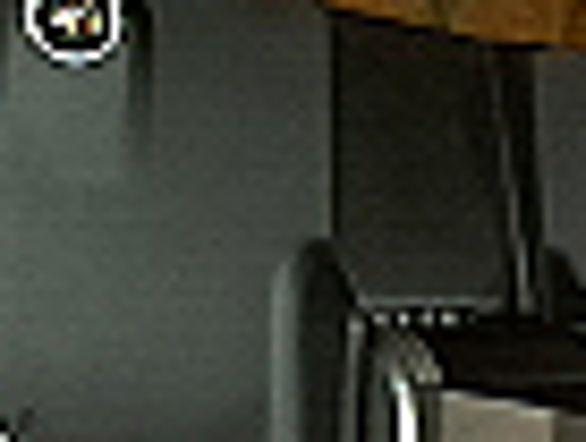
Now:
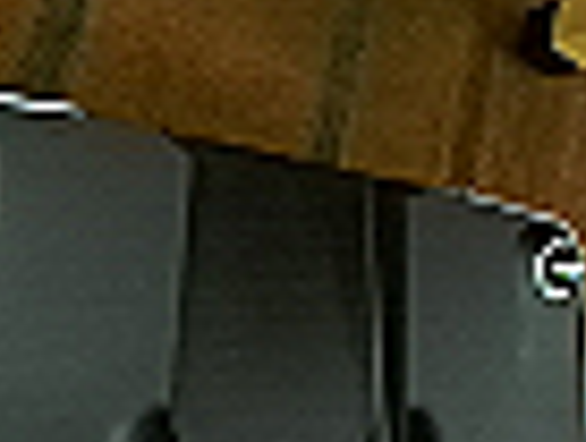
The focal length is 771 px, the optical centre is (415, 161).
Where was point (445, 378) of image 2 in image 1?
[582, 224]
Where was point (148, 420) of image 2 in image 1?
[313, 250]
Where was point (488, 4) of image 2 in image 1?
out of view
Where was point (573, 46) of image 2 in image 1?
out of view
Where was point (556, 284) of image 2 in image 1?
out of view
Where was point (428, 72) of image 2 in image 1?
out of view
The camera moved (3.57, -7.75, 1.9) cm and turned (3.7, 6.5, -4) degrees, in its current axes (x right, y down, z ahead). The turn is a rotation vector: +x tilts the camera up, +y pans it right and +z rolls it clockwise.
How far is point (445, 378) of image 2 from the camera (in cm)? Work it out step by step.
Match in image 1: (582, 224)
Lens distortion: small
Without the rotation = (582, 224) rotated by (-3.7, -6.5, 4) degrees = (487, 281)
Parallax in y = 281 - 378 = -97 px
Pixels from centre = 281 - 161 = 120 px
Depth = (focal length × move down - pixels from centre × move ahead) / parallax = (771 × (-7.75) - 120 × 1.9) / (-97) = (-5975.25 - 228) / (-97) = -6203.25 / (-97) = 64.0 cm
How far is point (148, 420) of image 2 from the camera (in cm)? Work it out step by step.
Match in image 1: (313, 250)
Lens distortion: small
Without the rotation = (313, 250) rotated by (-3.7, -6.5, 4) degrees = (213, 293)
Parallax in y = 293 - 420 = -127 px
Pixels from centre = 293 - 161 = 132 px
Depth = (focal length × move down - pixels from centre × move ahead) / parallax = (771 × (-7.75) - 132 × 1.9) / (-127) = (-5975.25 - 250.8) / (-127) = -6226.05 / (-127) = 49.0 cm
